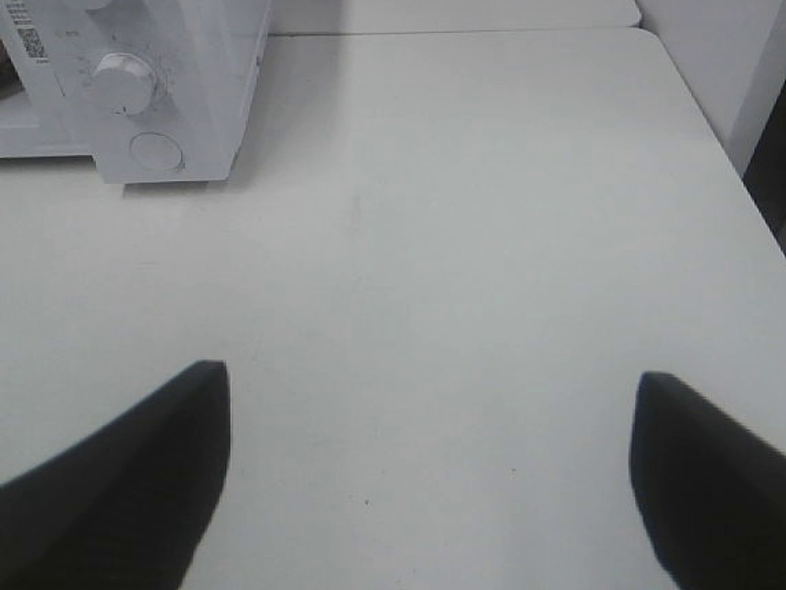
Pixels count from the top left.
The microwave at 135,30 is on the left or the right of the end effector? The answer is left.
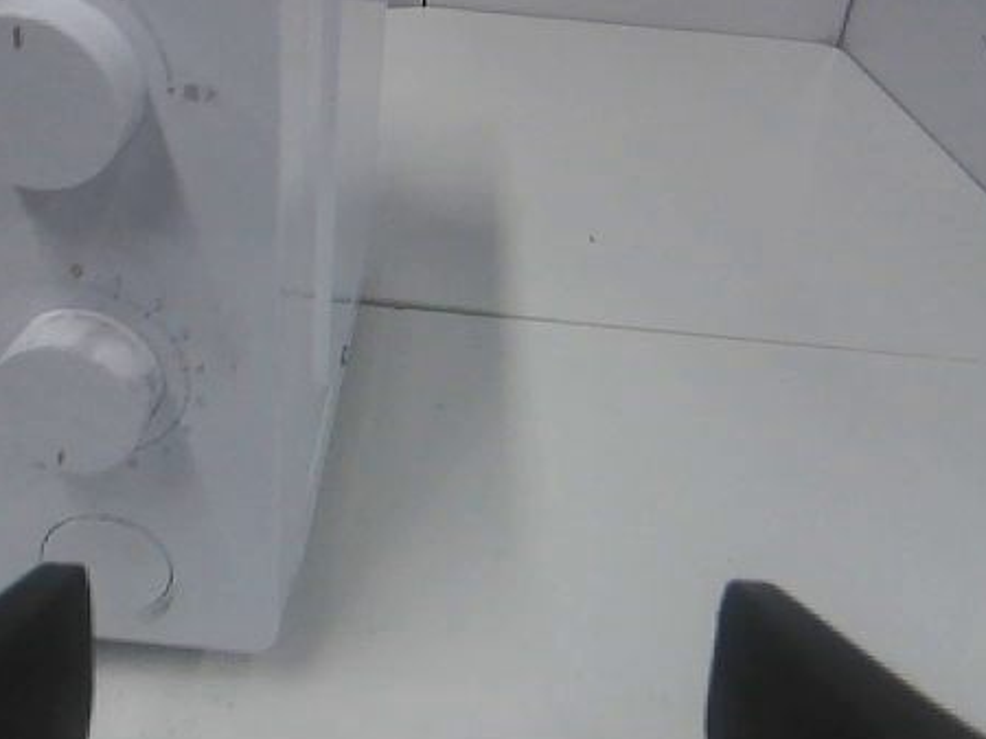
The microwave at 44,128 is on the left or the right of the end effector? The answer is left.
